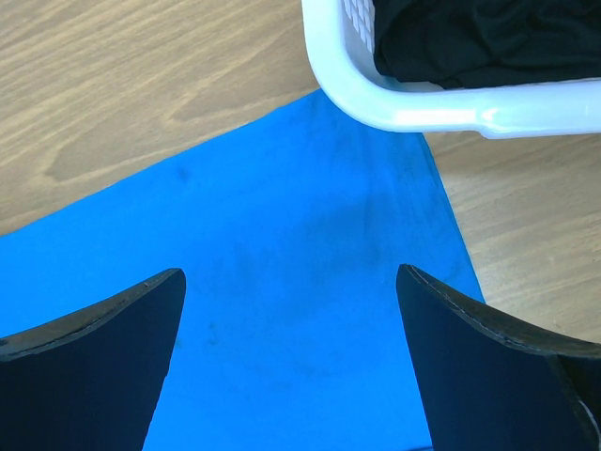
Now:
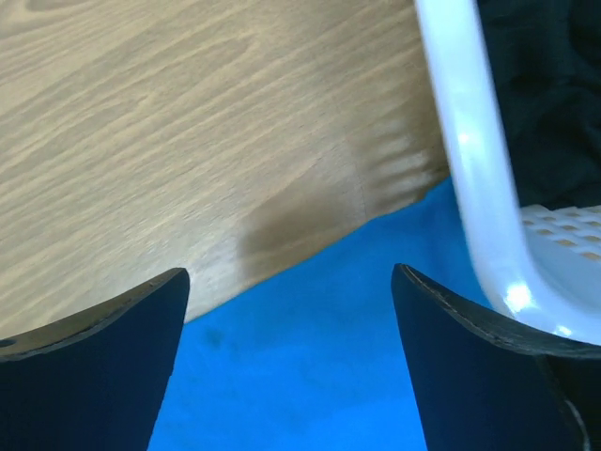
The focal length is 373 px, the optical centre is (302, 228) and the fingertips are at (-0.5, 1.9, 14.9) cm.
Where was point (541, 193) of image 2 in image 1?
[437, 73]
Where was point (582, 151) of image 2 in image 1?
[468, 37]
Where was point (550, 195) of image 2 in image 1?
[445, 75]
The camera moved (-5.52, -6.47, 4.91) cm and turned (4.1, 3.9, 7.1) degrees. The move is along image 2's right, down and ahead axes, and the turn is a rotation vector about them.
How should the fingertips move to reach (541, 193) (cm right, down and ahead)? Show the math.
Same point in image 1: (437, 73)
Lens distortion: small
Corrected for the turn = (437, 73) rotated by (-4.1, -3.9, -7.1) degrees = (388, 93)
Parallax in x = 388 − 541 = -153 px
Pixels from centre = 388 − 302 = 86 px
Depth = (focal length × move right − pixels from centre × move ahead) / parallax = (373 × (-5.52) − 86 × 4.91) / (-153) = (-2058.96 − 422.26) / (-153) = -2481.22 / (-153) = 16.2 cm
Right of the camera = (x − centre x) × depth / focal length = (541 − 302) × 16.2 / 373 = 10.4 cm
Down from the camera = (y − centre y) × depth / focal length = (193 − 228) × 16.2 / 373 = -1.5 cm
Offset = (right, down, depth) − fingertips = (10.4, -1.5, 16.2) − (-0.5, 1.9, 14.9) = (10.9, -3.4, 1.3) cm
If I closed now, would that point be between the fingertips? no
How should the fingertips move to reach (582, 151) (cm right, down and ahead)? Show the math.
Same point in image 1: (468, 37)
Lens distortion: small
Corrected for the turn = (468, 37) rotated by (-4.1, -3.9, -7.1) degrees = (412, 58)
Parallax in x = 412 − 582 = -170 px
Pixels from centre = 412 − 302 = 110 px
Depth = (focal length × move right − pixels from centre × move ahead) / parallax = (373 × (-5.52) − 110 × 4.91) / (-170) = (-2058.96 − 540.1) / (-170) = -2599.06 / (-170) = 15.3 cm
Right of the camera ≈ 11.7 cm
Down from the camera ≈ -3.2 cm
Offset = (right, down, depth) − fingertips = (11.7, -3.2, 15.3) − (-0.5, 1.9, 14.9) = (12.2, -5.1, 0.4) cm
If I closed now, would that point be between the fingertips? no
